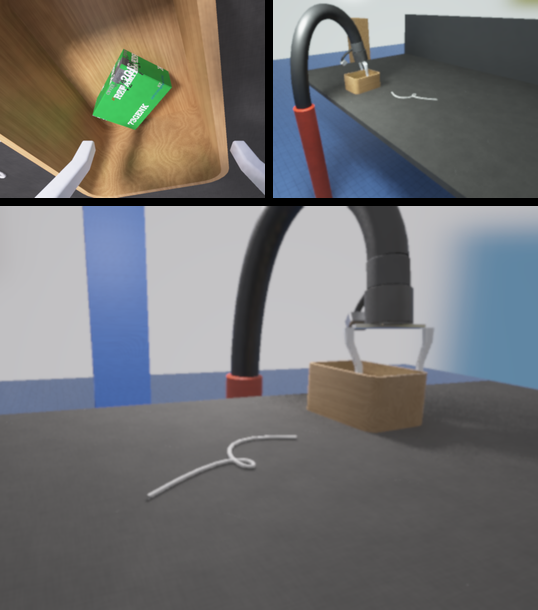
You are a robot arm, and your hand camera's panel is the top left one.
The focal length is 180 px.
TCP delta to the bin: Left by 3.6 inches, up by 1.2 inches, forward by 2.8 inches
